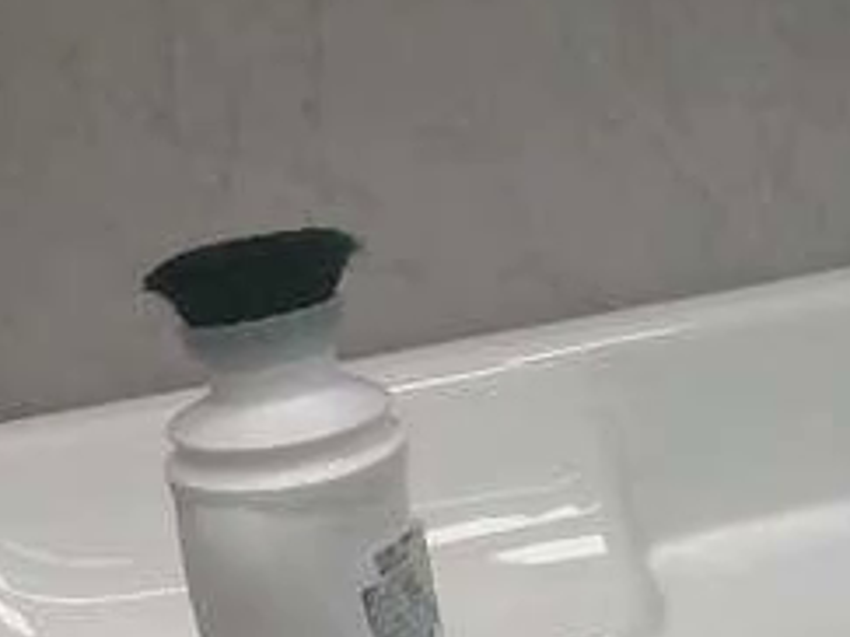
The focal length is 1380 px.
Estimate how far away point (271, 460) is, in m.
0.209
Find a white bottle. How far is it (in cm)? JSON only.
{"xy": [299, 530], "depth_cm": 20.8}
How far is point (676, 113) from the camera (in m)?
0.415
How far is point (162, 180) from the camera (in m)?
0.398
